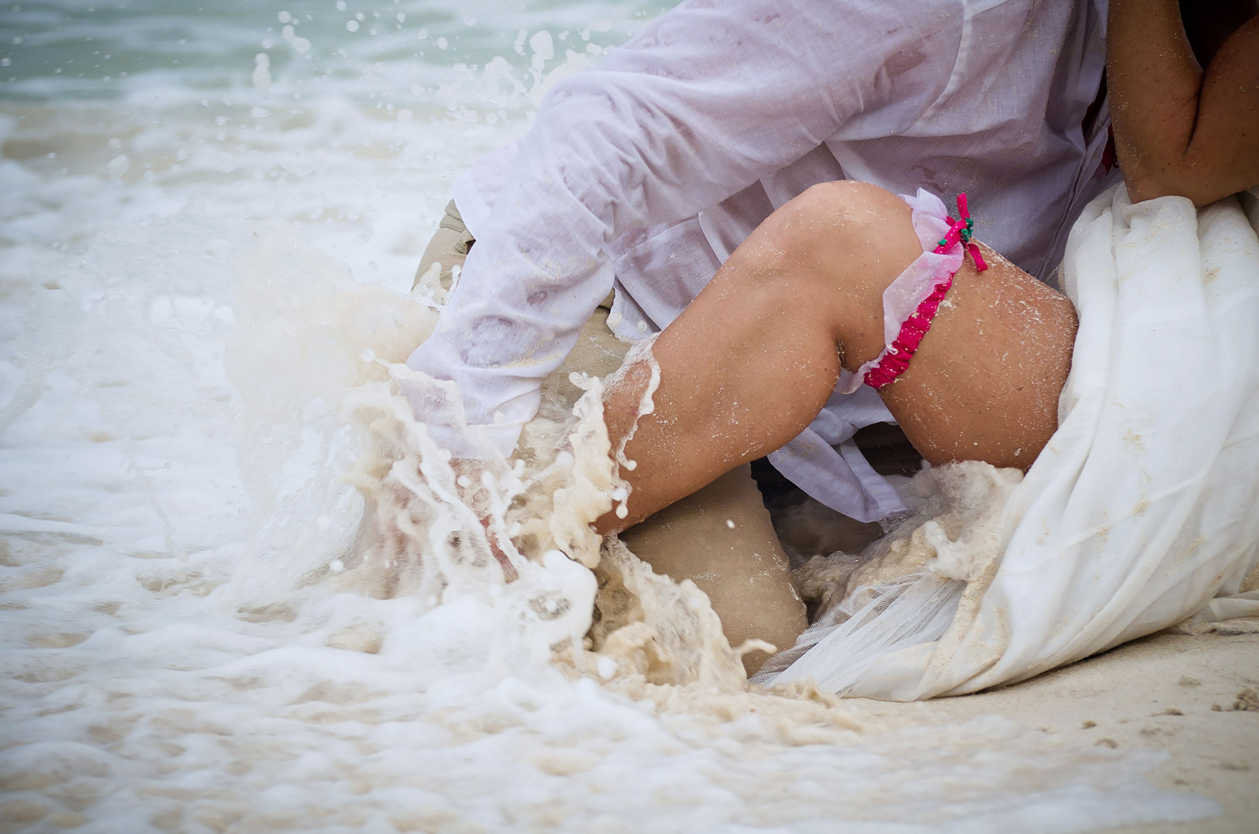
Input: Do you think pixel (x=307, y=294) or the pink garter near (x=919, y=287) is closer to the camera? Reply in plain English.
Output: Comparing pixel (x=307, y=294) with the pink garter near (x=919, y=287), the nearer to the camera is the pink garter near (x=919, y=287).
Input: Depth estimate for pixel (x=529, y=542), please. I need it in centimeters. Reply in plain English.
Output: Pixel (x=529, y=542) is at a depth of 73.9 cm.
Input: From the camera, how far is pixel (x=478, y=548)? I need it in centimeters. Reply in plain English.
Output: From the lens, pixel (x=478, y=548) is about 72.4 cm away.
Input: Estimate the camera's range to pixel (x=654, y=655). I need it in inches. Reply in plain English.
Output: The distance between the lens and pixel (x=654, y=655) is 28.6 in.
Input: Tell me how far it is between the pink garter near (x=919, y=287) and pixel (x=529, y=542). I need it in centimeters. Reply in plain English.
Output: Taking depth into account, the pink garter near (x=919, y=287) and pixel (x=529, y=542) are 34.5 cm apart.
